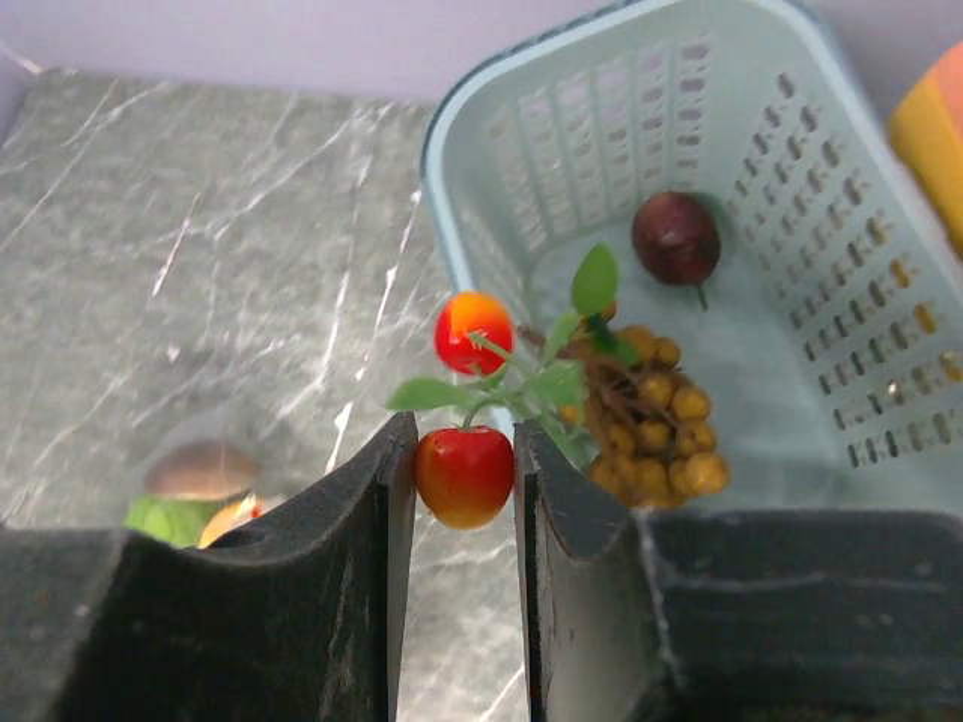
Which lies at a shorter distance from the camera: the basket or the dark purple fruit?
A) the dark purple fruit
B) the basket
B
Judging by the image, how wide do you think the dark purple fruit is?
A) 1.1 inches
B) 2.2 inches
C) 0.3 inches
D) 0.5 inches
B
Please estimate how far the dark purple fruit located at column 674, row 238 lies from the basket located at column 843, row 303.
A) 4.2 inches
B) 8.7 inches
A
